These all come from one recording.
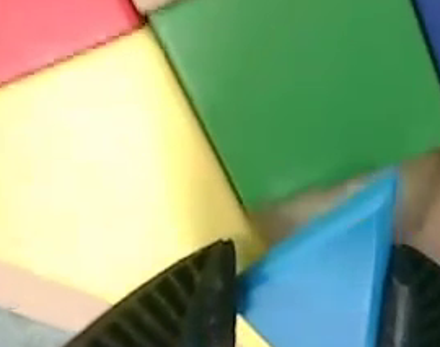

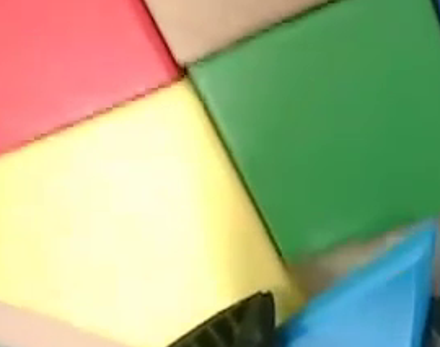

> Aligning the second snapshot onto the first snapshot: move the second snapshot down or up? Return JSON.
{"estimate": "up"}
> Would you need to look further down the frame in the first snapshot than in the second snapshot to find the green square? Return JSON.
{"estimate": "no"}
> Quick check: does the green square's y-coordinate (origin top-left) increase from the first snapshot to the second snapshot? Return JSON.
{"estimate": "yes"}
